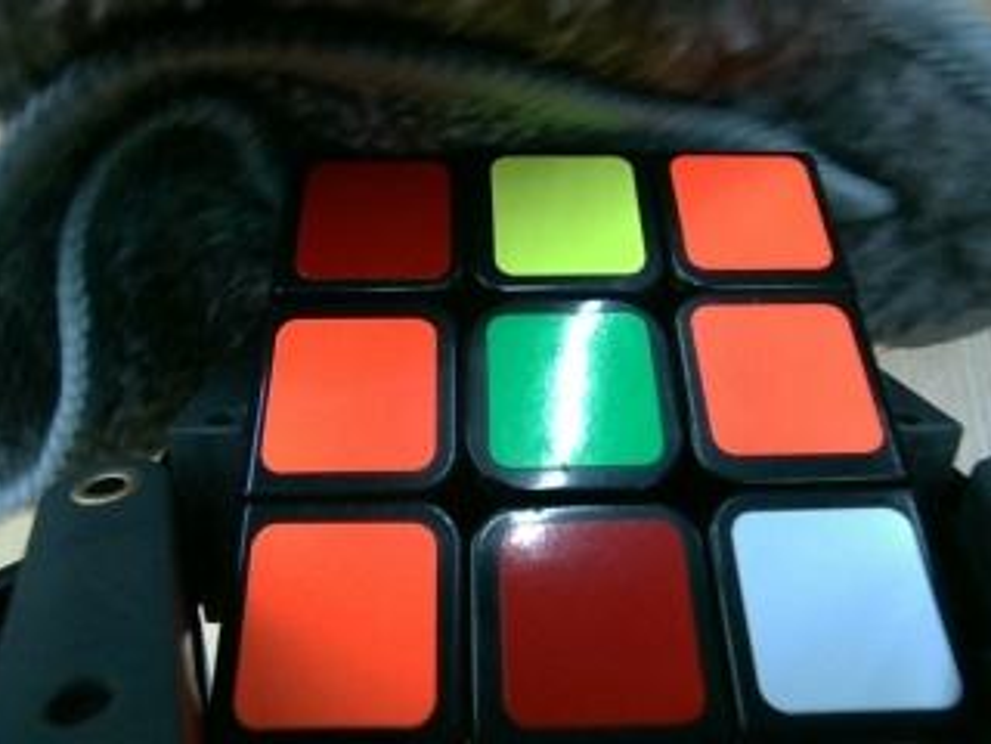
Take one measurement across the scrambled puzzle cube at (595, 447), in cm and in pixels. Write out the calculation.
Actual size ≈ 6.6 cm
Endpoints: (256, 450), (894, 445)
Size in pixels = √((894 - 256)² + (450 - 445)²) = 638 px
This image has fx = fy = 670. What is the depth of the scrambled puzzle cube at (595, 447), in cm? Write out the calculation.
Distance from the camera = focal length · actual size / size in pixels = 670 · 6.6 / 638 = 6.9 cm
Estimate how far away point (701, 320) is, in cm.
7.5
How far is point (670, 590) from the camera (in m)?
0.063
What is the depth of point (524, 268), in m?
0.078
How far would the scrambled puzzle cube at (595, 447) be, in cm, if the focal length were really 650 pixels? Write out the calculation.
Distance from the camera = focal length · actual size / size in pixels = 650 · 6.6 / 638 = 6.7 cm
